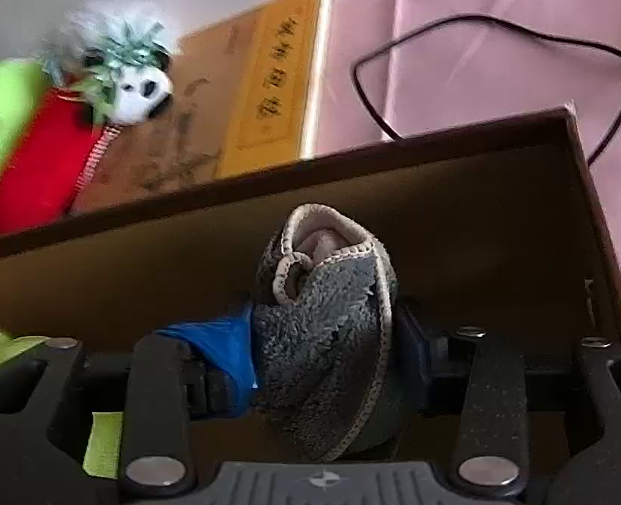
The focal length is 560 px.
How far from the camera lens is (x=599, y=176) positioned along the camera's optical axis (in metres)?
0.24

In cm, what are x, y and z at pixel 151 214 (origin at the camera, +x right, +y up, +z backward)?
(-5.7, 1.3, -19.9)

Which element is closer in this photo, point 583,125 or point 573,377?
point 573,377

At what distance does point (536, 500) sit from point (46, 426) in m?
0.06

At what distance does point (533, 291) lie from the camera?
21.5 centimetres

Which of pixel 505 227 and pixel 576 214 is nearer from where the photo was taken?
pixel 576 214

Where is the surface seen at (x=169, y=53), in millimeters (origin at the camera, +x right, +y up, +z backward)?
(-113, 155, -422)

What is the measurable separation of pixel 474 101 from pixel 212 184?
17.9cm

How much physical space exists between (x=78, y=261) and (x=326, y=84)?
20.6 centimetres

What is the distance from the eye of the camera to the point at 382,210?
184 mm

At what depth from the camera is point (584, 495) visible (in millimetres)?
53

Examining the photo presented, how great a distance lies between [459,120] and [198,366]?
0.800 ft

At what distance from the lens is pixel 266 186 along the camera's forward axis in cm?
18.0

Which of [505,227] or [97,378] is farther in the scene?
[505,227]

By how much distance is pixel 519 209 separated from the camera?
0.573 feet

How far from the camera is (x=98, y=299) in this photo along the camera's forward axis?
0.830 ft

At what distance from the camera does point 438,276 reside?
217mm

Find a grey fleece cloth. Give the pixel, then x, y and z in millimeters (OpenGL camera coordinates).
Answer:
(327, 342), at (4, -20, -123)
